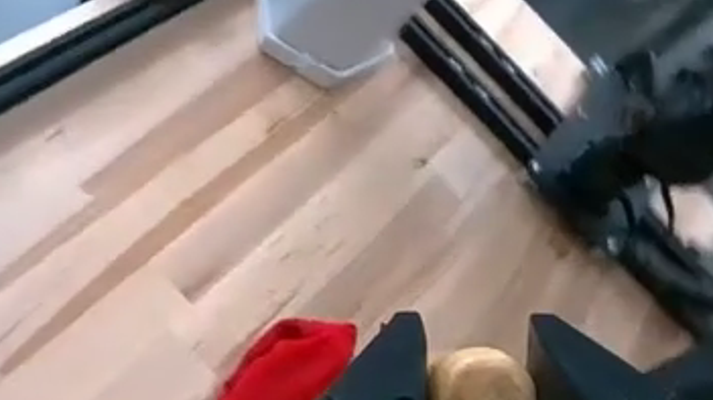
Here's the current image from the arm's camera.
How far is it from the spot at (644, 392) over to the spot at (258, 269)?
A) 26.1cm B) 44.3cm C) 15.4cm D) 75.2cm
B
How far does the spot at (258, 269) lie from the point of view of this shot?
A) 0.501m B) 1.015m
A
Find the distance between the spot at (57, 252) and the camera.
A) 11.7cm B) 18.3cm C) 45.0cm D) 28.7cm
C
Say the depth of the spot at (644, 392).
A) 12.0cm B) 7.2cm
B
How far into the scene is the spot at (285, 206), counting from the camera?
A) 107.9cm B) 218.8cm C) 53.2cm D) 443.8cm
C
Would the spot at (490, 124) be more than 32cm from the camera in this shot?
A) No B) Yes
B
